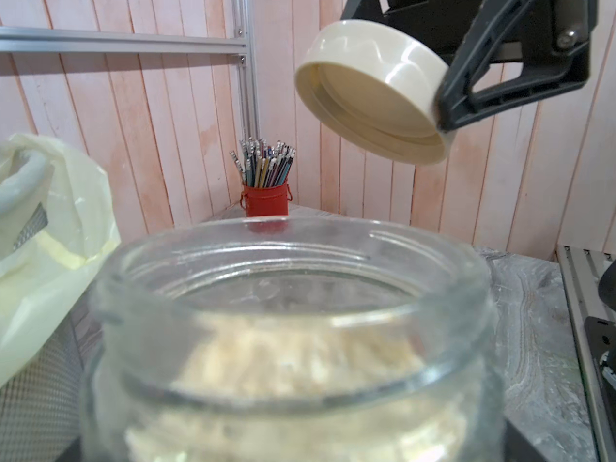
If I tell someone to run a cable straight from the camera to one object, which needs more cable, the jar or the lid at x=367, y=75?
the lid

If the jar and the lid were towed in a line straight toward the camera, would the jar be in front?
yes

